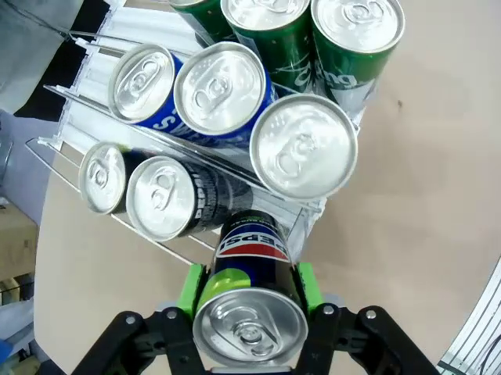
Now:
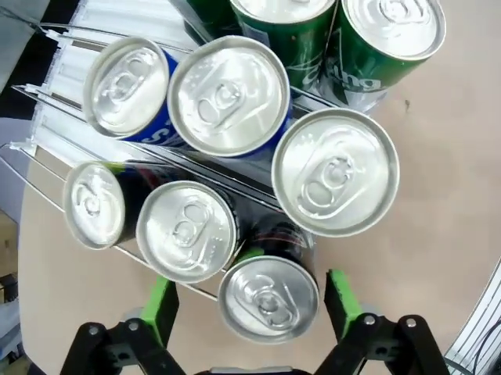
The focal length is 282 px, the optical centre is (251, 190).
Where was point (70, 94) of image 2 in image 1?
[95, 96]
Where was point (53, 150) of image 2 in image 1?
[77, 145]
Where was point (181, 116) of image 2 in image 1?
[183, 103]
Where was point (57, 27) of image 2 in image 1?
[86, 36]
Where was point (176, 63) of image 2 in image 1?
[181, 64]
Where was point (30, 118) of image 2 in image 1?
[57, 119]
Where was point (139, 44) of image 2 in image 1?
[153, 49]
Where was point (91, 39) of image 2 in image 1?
[116, 47]
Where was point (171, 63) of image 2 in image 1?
[178, 64]
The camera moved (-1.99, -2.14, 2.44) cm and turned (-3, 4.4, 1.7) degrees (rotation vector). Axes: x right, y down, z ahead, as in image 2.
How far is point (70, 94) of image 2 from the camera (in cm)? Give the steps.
In image 1: (95, 96)
Lens distortion: too large to triangulate
Depth by eye ≈ 27.5 cm
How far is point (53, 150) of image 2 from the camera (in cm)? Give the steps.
In image 1: (77, 145)
Lens distortion: too large to triangulate
Depth by eye ≈ 28.6 cm
